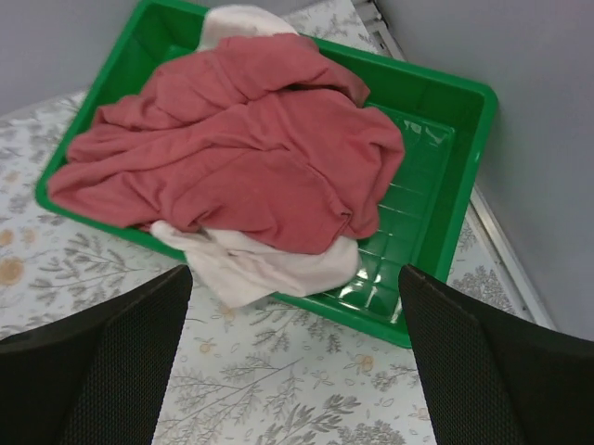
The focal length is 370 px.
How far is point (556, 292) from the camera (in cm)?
34.2
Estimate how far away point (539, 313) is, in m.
0.346
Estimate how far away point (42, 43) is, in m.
0.383
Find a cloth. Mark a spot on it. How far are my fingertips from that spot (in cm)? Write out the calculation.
Where the fingertips would meet: pixel (293, 273), depth ~ 14.9 cm
Cloth: pixel (246, 136), depth ~ 32.9 cm
Ahead = object depth - fingertip depth = 32.9 - 14.9 = 18.0 cm
Right of the fingertips ~ -4.5 cm
Down from the fingertips ~ -10.0 cm
Distance = sqrt(ahead**2 + right**2 + down**2) = sqrt(18.0**2 + (-4.5)**2 + (-10.0)**2) = 21.1 cm
